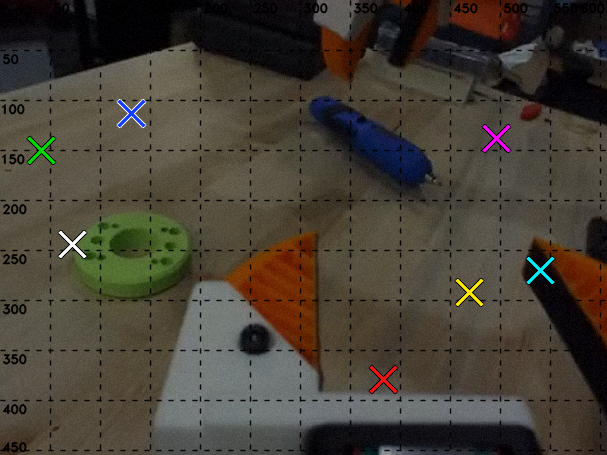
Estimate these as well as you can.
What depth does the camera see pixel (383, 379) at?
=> 0.331m
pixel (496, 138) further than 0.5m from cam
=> yes
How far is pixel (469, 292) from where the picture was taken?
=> 0.419m
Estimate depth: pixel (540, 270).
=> 0.172m
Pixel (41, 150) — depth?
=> 0.497m
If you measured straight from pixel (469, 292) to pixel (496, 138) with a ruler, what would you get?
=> 0.385m
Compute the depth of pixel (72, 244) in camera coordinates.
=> 0.394m
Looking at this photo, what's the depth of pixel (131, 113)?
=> 0.594m
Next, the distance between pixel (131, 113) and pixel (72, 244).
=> 0.258m
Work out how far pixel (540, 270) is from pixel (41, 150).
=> 0.501m
